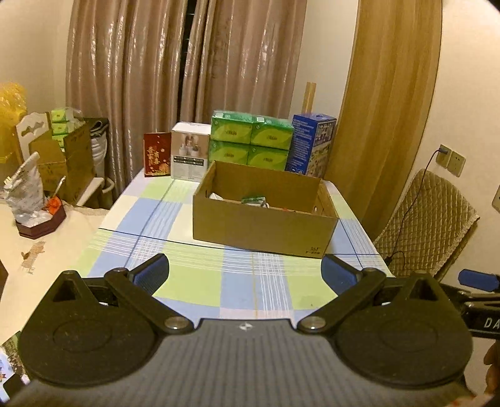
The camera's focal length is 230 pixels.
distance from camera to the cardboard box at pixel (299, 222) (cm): 52.1
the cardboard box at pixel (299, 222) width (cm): 33.5
